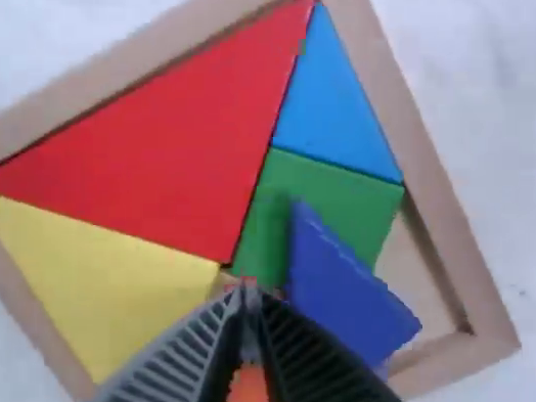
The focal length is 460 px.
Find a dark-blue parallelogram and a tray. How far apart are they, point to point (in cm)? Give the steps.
Dark-blue parallelogram: at (349, 286), depth: about 10.8 cm
Tray: at (423, 178), depth: about 11.2 cm
Difference in the image plane: about 3.2 cm
Depth difference = 11.2 - 10.8 = 0.4 cm
Straight-line distance = sqrt(difference in the image plane^2 + depth difference^2) = sqrt(3.2^2 + 0.4^2) = 3.2 cm
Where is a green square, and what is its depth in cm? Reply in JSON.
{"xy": [340, 204], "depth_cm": 11.2}
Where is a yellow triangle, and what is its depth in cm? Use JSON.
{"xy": [99, 280], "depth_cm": 12.0}
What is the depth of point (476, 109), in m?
0.12
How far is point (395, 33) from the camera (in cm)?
11.1
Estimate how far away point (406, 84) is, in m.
0.11
